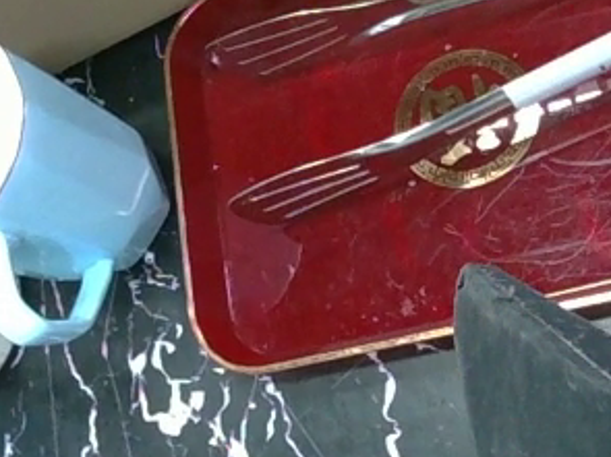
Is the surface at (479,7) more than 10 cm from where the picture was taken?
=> yep
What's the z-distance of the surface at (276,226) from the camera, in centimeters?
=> Its depth is about 37 cm.
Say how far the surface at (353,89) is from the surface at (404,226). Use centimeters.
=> Close to 6 cm.
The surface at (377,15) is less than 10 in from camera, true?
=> nope
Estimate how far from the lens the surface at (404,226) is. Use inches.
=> Roughly 14 in.
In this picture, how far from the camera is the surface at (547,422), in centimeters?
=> Somewhere near 11 cm.
